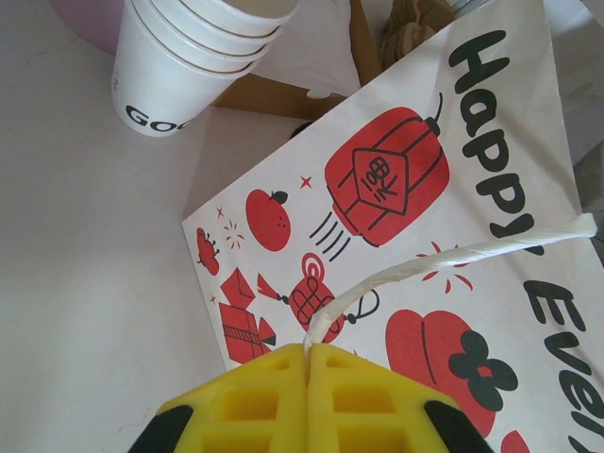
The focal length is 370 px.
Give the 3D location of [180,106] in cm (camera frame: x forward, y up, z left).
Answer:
(25.5, 8.3, 8.4)

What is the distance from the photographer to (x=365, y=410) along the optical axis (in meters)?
0.07

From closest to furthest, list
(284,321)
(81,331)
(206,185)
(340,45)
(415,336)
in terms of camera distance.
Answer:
(415,336) → (284,321) → (81,331) → (206,185) → (340,45)

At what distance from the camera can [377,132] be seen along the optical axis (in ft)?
0.54

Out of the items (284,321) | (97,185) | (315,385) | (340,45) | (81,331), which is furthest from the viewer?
(340,45)

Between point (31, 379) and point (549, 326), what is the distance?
26.6cm

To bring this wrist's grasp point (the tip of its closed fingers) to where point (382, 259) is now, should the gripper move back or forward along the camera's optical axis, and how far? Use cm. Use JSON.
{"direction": "forward", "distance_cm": 7.0}

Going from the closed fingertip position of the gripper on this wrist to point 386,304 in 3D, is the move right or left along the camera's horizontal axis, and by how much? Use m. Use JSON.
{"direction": "right", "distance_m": 0.035}

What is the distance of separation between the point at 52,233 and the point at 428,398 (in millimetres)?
258

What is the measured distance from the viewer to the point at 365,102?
0.17 metres

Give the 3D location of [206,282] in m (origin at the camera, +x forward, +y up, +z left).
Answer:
(0.277, -0.042, 0.072)

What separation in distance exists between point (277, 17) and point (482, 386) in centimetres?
19.7

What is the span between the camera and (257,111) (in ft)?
1.23

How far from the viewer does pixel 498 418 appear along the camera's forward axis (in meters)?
0.14

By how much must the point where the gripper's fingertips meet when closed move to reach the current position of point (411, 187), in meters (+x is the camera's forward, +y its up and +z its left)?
(0.063, 0.051, -0.044)

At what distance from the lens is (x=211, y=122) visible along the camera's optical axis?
340 mm

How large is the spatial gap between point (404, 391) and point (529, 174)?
0.320 ft

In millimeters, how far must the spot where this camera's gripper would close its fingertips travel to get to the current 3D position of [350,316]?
80

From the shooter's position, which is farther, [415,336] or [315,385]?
[415,336]

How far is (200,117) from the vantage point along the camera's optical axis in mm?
334

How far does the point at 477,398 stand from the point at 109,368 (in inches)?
8.61

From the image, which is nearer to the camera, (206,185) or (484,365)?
(484,365)

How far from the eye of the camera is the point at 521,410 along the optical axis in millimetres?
136

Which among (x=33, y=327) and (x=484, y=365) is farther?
(x=33, y=327)

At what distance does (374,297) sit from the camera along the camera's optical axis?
0.16m

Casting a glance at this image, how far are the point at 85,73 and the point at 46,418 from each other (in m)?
0.24

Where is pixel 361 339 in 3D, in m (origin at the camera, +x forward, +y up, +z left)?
(0.170, -0.052, -0.027)
